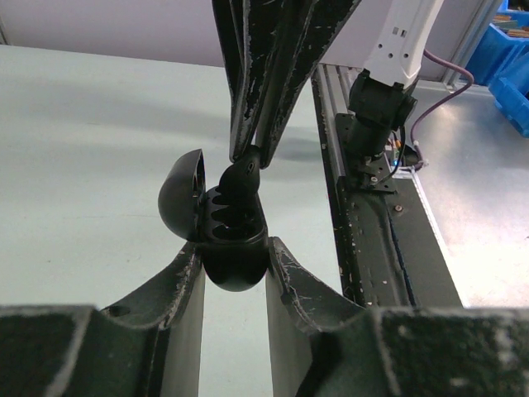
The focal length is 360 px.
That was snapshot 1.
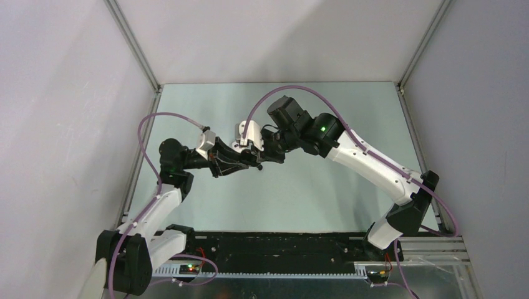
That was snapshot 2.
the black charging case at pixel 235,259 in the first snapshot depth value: 11.9 centimeters
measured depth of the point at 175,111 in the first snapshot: 63.2 centimeters
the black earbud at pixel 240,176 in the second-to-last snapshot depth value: 14.2 centimeters
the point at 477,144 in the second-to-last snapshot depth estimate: 68.3 centimeters
